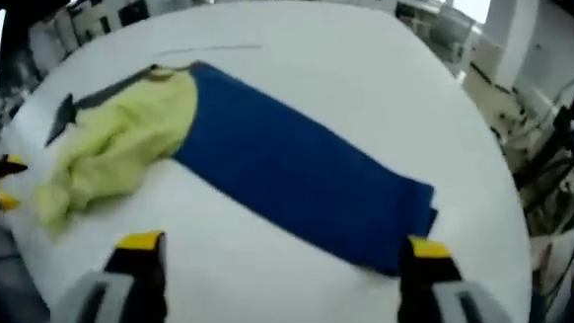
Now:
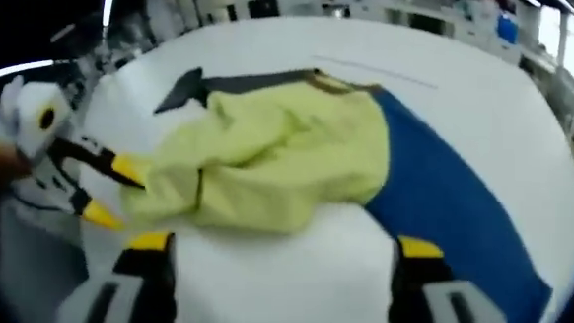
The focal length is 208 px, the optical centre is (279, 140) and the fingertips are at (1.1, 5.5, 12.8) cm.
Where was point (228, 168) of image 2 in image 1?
[84, 158]
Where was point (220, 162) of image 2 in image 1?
[79, 156]
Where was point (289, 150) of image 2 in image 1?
[122, 135]
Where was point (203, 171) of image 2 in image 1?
[71, 168]
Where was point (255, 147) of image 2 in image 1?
[100, 139]
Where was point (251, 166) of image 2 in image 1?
[103, 153]
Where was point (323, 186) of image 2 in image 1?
[140, 151]
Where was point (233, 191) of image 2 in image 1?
[89, 174]
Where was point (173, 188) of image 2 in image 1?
[60, 189]
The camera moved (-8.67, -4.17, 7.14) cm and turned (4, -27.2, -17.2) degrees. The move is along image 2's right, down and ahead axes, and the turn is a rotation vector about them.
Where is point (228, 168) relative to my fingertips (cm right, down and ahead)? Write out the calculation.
In image 1: (84, 158)
Lens distortion: too large to triangulate
Depth ≈ 17.4 cm
Right of the camera = (x − centre x) × depth / focal length = (228 − 279) × 17.4 / 208 = -4.3 cm
Down from the camera = (y − centre y) × depth / focal length = (168 − 140) × 17.4 / 208 = 2.3 cm
Offset = (right, down, depth) − fingertips = (-4.3, 2.3, 17.4) − (1.1, 5.5, 12.8) = (-5.4, -3.2, 4.6) cm
Is that point where the fingertips would close? no
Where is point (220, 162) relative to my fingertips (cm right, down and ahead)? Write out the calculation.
In image 1: (79, 156)
Lens distortion: too large to triangulate
Depth ≈ 18.2 cm
Right of the camera ≈ -5.3 cm
Down from the camera ≈ 2.0 cm
Offset = (right, down, depth) − fingertips = (-5.3, 2.0, 18.2) − (1.1, 5.5, 12.8) = (-6.4, -3.5, 5.4) cm
Is that point where the fingertips would close? no
